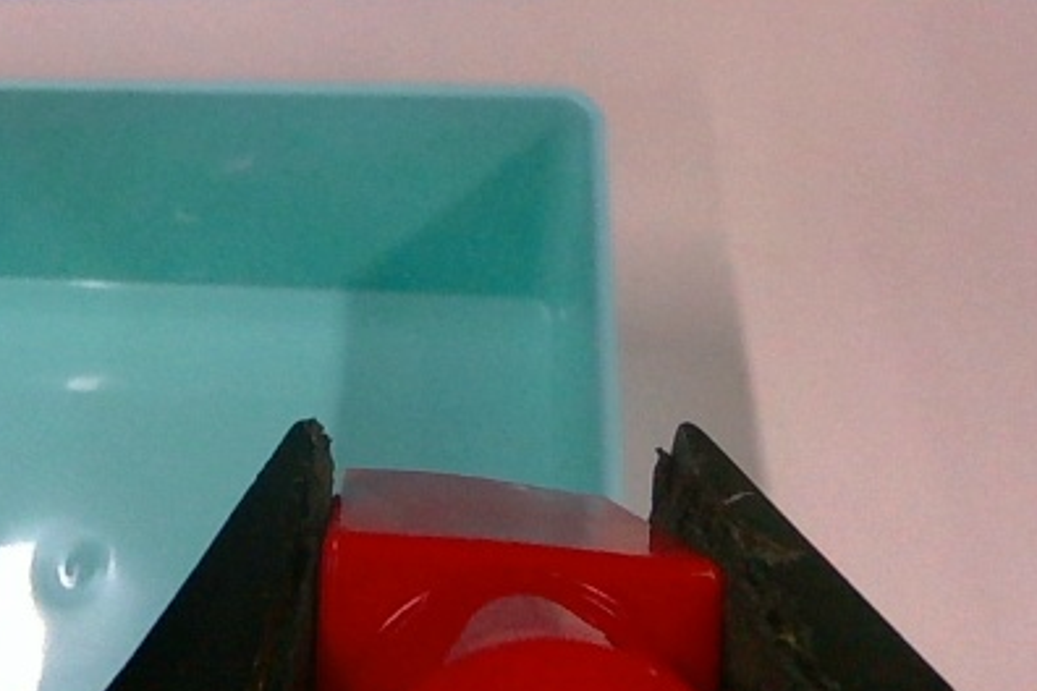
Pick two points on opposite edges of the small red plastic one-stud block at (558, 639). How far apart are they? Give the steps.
True span ~ 3.1 cm
Edge pixels: (320, 639), (718, 639)
Span in the image = 718 - 320 = 398 px
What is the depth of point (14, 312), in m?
0.39
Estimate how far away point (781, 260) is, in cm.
38.8
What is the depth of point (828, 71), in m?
0.45
